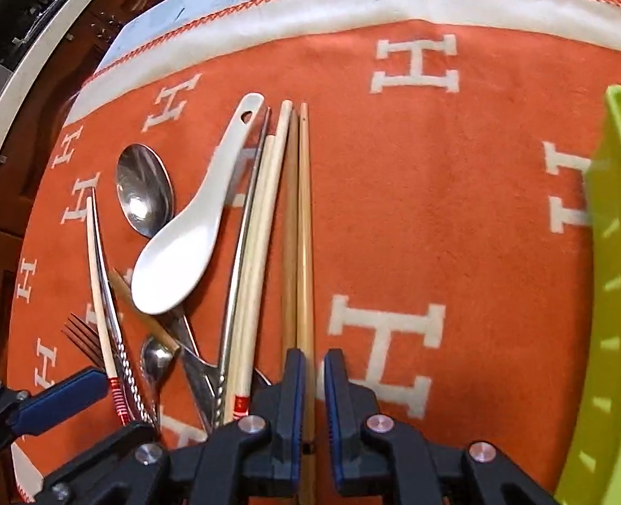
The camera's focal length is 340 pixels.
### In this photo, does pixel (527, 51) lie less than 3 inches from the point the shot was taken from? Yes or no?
no

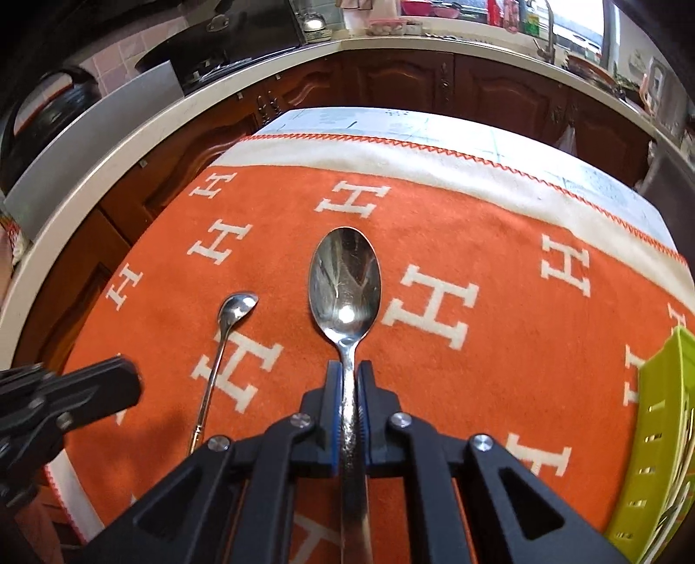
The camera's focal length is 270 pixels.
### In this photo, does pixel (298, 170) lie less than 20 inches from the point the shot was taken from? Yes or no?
yes

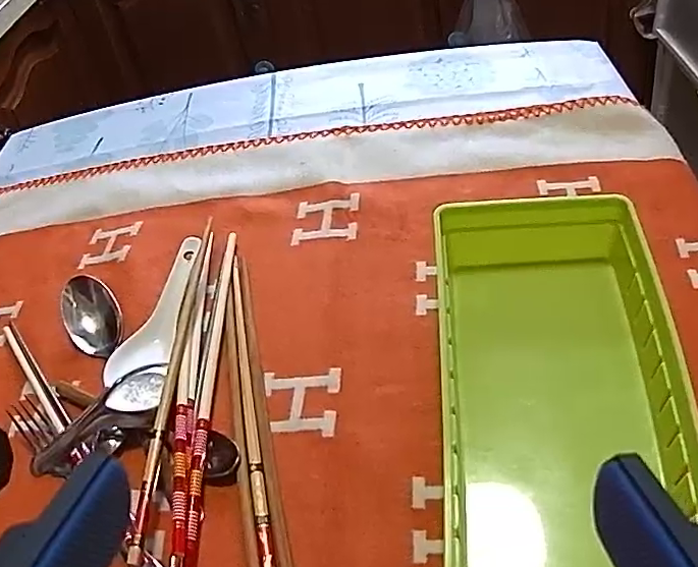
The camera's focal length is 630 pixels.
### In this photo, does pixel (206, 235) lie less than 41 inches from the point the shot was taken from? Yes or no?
yes

